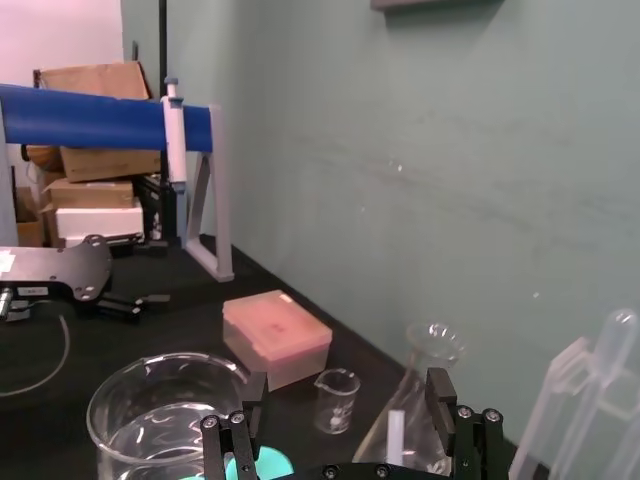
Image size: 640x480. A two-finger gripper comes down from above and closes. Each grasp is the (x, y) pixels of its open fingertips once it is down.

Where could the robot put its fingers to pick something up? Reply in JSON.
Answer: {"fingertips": [[303, 397], [365, 410]]}

